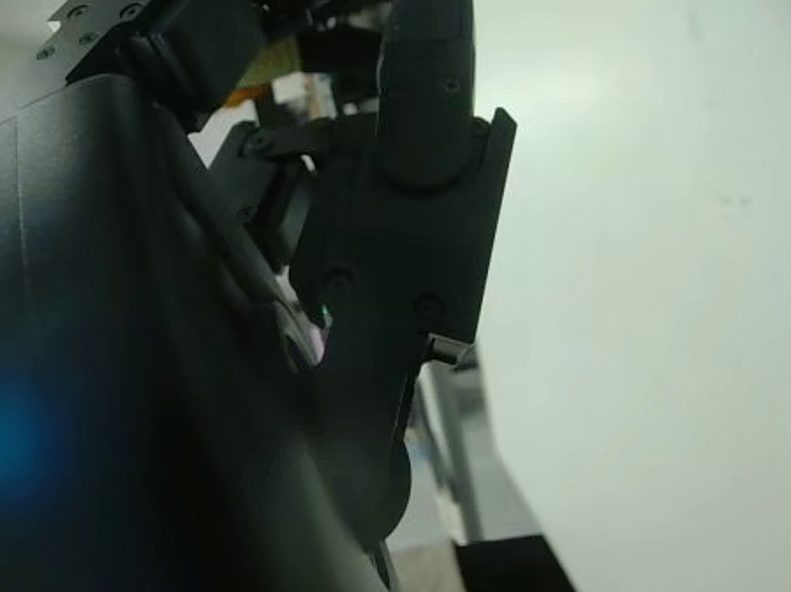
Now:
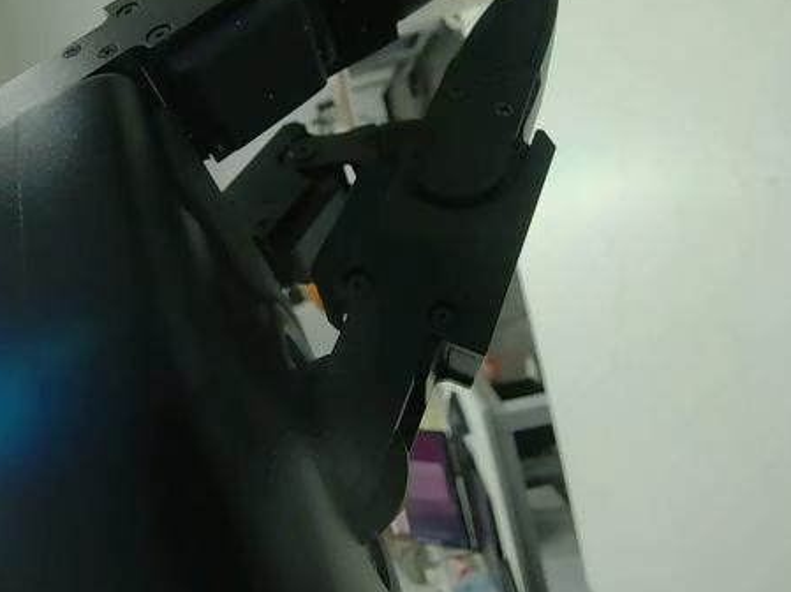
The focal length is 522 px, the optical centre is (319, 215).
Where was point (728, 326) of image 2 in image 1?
[609, 244]
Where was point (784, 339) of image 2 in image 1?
[648, 256]
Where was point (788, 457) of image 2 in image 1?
[647, 348]
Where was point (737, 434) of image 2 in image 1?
[611, 330]
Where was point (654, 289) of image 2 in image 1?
[556, 212]
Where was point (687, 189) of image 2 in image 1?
[585, 127]
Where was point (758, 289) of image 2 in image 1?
[632, 215]
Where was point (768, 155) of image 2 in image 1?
[647, 103]
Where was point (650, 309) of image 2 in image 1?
[553, 228]
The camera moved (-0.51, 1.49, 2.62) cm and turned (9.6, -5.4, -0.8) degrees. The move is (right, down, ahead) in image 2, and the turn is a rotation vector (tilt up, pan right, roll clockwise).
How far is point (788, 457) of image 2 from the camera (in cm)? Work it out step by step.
Match in image 1: (647, 348)
Lens distortion: too large to triangulate
Depth by eye ~ 24.8 cm
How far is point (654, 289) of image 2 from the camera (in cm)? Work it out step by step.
Match in image 1: (556, 212)
Lens distortion: small
Without the rotation = (556, 212) rotated by (-9.6, 5.4, 0.8) degrees = (622, 306)
Parallax in x = 622 - 654 = -32 px
Pixels from centre = 622 - 319 = 303 px
Depth = (focal length * move right - pixels from centre * move ahead) / parallax = (522 * (-0.51) - 303 * 2.62) / (-32) = (-266.22 - 793.86) / (-32) = -1060.08 / (-32) = 33.1 cm
